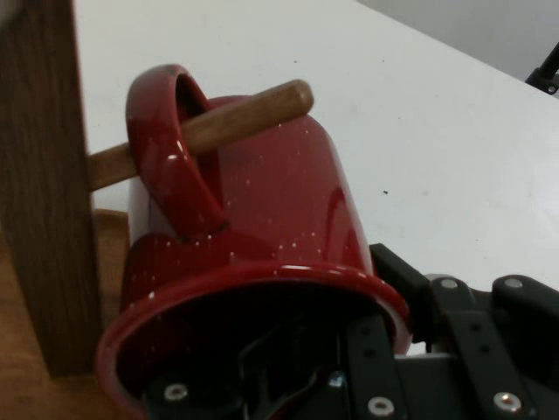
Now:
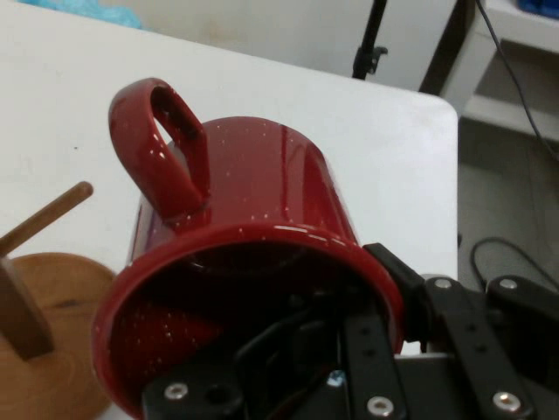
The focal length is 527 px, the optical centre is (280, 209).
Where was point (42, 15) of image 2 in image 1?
out of view
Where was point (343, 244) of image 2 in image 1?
moved
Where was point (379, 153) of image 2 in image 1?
out of view
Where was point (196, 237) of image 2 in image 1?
moved
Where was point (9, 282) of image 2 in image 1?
[89, 243]
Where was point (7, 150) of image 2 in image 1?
[102, 65]
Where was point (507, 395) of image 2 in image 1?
on the gripper
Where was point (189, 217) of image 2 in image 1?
moved
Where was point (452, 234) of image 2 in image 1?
out of view
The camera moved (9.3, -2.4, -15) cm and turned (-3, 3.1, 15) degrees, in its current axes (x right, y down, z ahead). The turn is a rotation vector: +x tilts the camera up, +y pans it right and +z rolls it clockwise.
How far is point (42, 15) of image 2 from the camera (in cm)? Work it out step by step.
Same point in image 1: out of view, so can't triangulate
Depth by eye ≈ 61.5 cm
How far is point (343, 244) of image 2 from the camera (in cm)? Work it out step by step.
Same point in image 1: it moved, so can't triangulate
Depth by eye ≈ 13.7 cm
